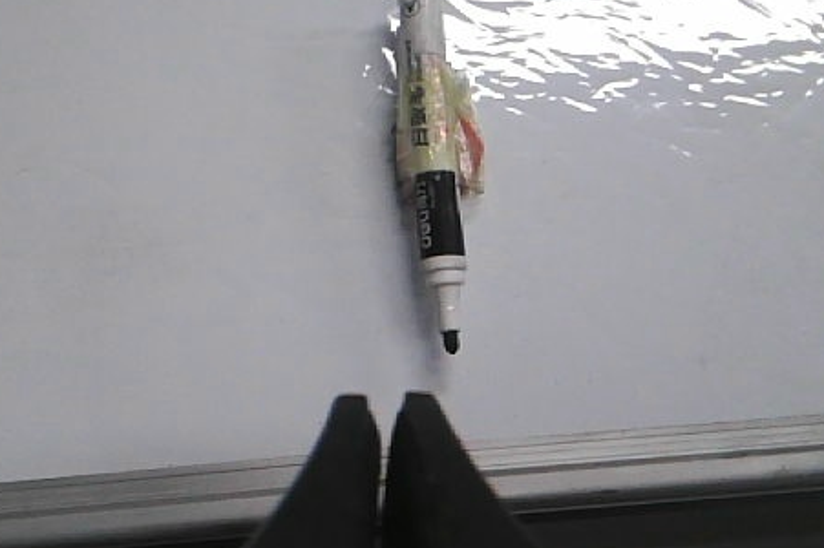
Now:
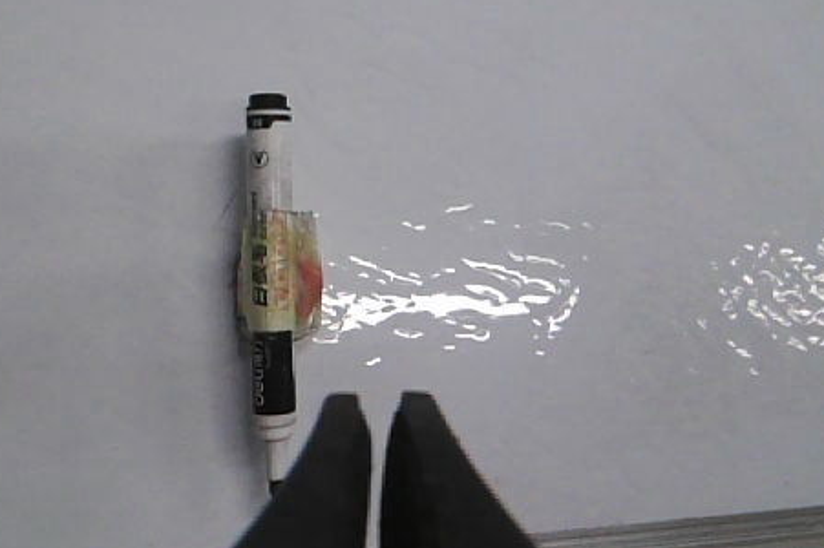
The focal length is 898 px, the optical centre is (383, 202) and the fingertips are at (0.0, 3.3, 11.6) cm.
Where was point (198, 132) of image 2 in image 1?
[351, 20]
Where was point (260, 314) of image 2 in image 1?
[421, 154]
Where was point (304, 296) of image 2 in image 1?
[465, 149]
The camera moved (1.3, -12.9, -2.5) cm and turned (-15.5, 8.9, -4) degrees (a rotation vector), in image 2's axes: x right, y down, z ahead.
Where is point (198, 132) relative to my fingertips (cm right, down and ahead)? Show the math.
Same point in image 1: (351, 20)
Lens distortion: small
Without the rotation = (351, 20) rotated by (15.5, -8.9, 4) degrees = (222, -268)
Parallax in y = -268 - 132 = -400 px
Pixels from centre = -268 - 202 = -470 px
Depth = (focal length * move down - pixels from centre * move ahead) / parallax = (898 * (-12.9) - (-470) * (-2.5)) / (-400) = (-11584.2 - 1175) / (-400) = -12759.2 / (-400) = 31.9 cm
Right of the camera = (x - centre x) * depth / focal length = (198 - 383) * 31.9 / 898 = -6.6 cm
Down from the camera = (y - centre y) * depth / focal length = (132 - 202) * 31.9 / 898 = -2.5 cm
From the fingertips = (right, down, depth) - fingertips = (-6.6, -2.5, 31.9) - (0.0, 3.3, 11.6) = (-6.6, -5.8, 20.3) cm
Between the fingers? no
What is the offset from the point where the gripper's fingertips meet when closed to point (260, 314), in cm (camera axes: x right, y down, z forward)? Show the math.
Same point in image 1: (421, 154)
Lens distortion: small
Without the rotation = (421, 154) rotated by (15.5, -8.9, 4) degrees = (291, -103)
Parallax in y = -103 - 314 = -417 px
Pixels from centre = -103 - 202 = -305 px
Depth = (focal length * move down - pixels from centre * move ahead) / parallax = (898 * (-12.9) - (-305) * (-2.5)) / (-417) = (-11584.2 - 762.5) / (-417) = -12346.7 / (-417) = 29.6 cm
Right of the camera = (x - centre x) * depth / focal length = (260 - 383) * 29.6 / 898 = -4.1 cm
Down from the camera = (y - centre y) * depth / focal length = (314 - 202) * 29.6 / 898 = 3.7 cm
From the fingertips = (right, down, depth) - fingertips = (-4.1, 3.7, 29.6) - (0.0, 3.3, 11.6) = (-4.1, 0.4, 18.0) cm
Between the fingers? no
